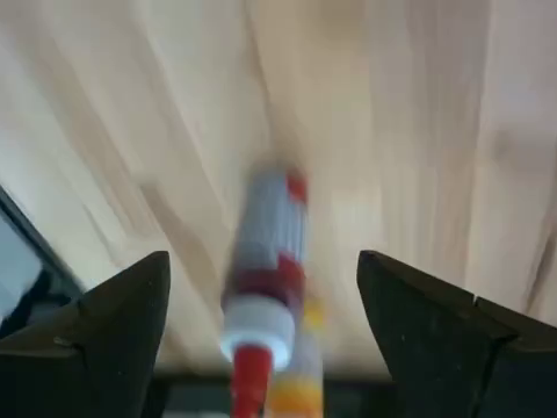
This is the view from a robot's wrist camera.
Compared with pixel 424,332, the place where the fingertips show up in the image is higher.
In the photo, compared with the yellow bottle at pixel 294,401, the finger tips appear higher.
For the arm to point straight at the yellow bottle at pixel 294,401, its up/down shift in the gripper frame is 12.5 cm down.
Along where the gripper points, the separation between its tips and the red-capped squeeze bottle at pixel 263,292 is 2.4 cm.
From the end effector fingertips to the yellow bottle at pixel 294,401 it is 14.5 cm.
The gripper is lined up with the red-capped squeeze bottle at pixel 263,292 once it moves 0.1 cm left and 2.1 cm down.
